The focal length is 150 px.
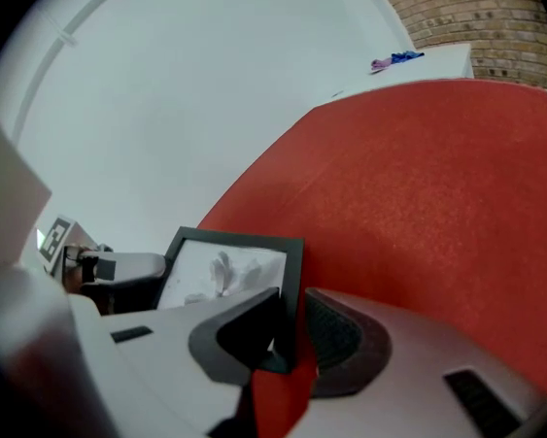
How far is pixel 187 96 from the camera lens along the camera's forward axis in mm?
450

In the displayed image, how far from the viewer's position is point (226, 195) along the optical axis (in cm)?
60.1

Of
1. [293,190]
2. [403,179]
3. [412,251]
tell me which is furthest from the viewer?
[293,190]

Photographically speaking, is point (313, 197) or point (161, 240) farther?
point (161, 240)

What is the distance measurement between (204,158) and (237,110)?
249 millimetres

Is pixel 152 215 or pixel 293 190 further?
pixel 152 215

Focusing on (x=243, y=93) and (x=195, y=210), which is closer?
(x=243, y=93)

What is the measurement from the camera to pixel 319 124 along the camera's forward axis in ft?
1.24

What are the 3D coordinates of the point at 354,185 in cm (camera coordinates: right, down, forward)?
(9.5, -4.1, 15.6)

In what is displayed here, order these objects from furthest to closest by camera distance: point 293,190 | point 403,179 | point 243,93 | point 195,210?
point 195,210, point 243,93, point 293,190, point 403,179

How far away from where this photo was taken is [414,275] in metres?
0.07

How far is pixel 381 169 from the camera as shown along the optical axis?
0.453 ft

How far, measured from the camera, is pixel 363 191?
0.462ft

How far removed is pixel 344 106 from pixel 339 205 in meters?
0.40

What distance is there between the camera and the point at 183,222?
2.184ft

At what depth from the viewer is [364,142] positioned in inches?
7.33

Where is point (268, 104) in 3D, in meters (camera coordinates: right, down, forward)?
(-0.031, -0.501, 0.545)

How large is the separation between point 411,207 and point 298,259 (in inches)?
4.35

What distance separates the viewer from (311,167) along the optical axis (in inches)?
9.90

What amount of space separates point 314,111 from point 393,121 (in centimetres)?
48.4

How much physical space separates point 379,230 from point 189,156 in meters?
0.69

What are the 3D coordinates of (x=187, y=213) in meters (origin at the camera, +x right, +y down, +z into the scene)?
(-0.411, -0.026, 0.653)

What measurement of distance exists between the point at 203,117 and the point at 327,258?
2.236 ft
